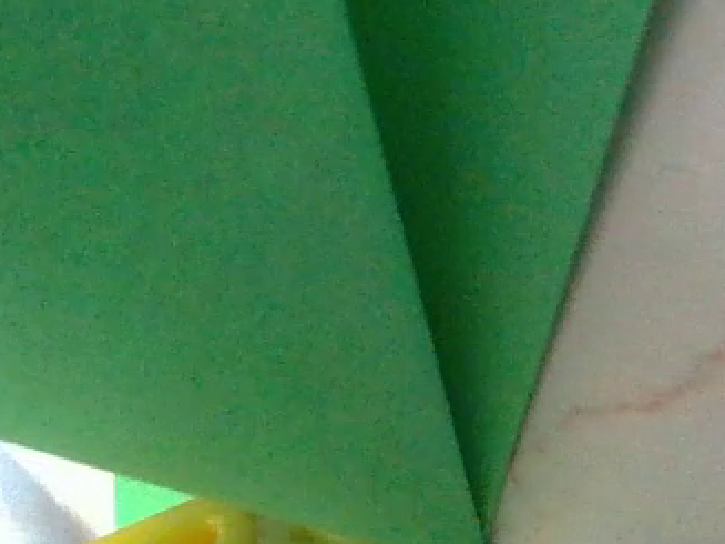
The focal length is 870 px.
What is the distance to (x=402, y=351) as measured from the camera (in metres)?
0.067

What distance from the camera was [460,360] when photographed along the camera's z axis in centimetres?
6.7

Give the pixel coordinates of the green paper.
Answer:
(29, 92)

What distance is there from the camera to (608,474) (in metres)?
0.062

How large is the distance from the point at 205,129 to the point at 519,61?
0.071 ft

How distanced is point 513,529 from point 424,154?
0.030m

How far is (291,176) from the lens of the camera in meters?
0.061

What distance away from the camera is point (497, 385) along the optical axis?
0.066 meters

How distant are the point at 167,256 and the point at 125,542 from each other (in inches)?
1.12

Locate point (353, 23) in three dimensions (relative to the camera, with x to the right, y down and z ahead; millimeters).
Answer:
(-1, -18, 63)

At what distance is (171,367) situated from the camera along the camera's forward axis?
7.1cm

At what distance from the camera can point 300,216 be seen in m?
0.062

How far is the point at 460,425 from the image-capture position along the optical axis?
7.0 cm

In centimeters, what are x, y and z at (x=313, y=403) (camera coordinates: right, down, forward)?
(-0.4, 1.0, 6.9)
